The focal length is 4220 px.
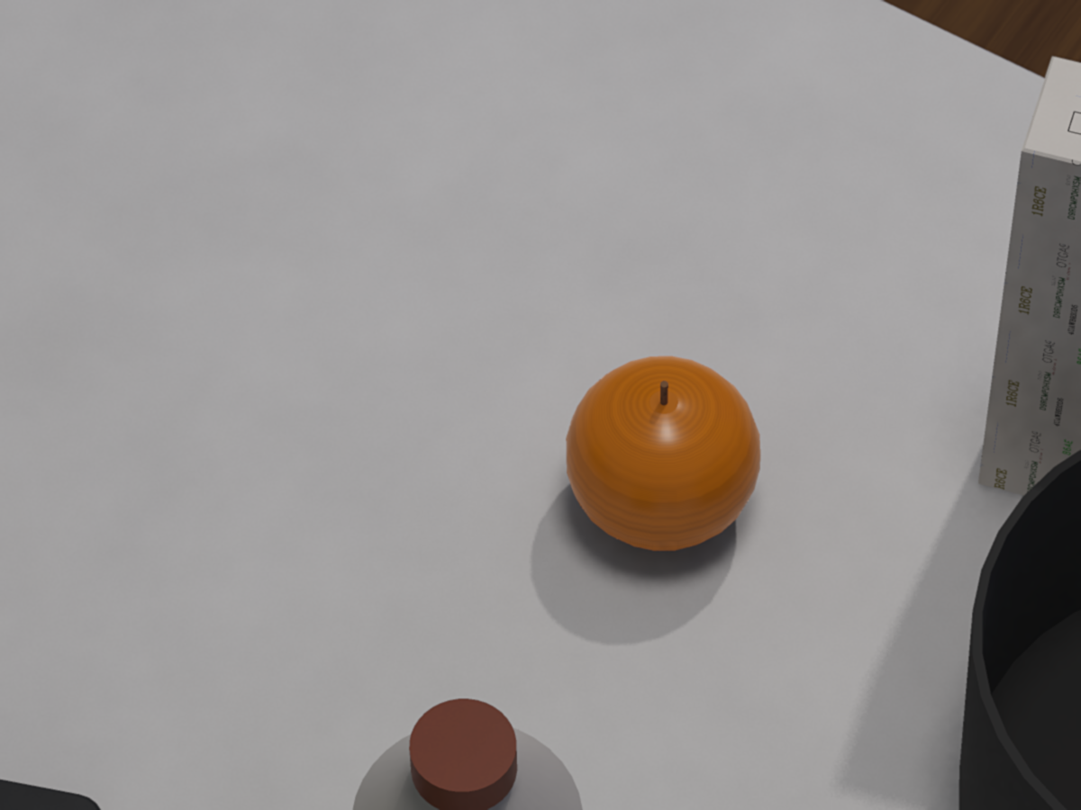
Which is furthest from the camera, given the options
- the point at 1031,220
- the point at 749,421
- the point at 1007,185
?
the point at 1007,185

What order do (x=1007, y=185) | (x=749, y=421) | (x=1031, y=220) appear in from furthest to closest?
1. (x=1007, y=185)
2. (x=749, y=421)
3. (x=1031, y=220)

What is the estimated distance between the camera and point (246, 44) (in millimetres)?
1503

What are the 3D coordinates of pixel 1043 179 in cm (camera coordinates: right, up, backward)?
(14.9, 6.7, -125.2)

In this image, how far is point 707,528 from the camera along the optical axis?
53.19 inches

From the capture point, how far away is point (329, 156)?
4.836 feet

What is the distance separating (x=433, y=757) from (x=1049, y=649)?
0.26 metres

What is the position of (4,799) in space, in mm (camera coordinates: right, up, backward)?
(-168, -124, -1321)

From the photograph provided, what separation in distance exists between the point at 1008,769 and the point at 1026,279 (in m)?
0.16

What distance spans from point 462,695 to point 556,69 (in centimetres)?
25.9

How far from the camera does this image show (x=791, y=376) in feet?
4.65

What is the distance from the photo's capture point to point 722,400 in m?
1.35

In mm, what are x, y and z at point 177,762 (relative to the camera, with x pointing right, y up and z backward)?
(-115, -114, -1337)

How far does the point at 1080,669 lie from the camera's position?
4.419ft

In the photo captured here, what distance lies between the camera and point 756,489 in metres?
1.39

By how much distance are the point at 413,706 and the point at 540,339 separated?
149 mm

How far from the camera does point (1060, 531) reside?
51.55 inches

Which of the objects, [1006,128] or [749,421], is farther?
[1006,128]

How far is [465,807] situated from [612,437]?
200 millimetres

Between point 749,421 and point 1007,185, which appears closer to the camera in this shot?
point 749,421

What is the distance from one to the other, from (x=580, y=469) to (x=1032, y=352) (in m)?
0.15

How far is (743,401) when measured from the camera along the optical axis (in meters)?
1.36
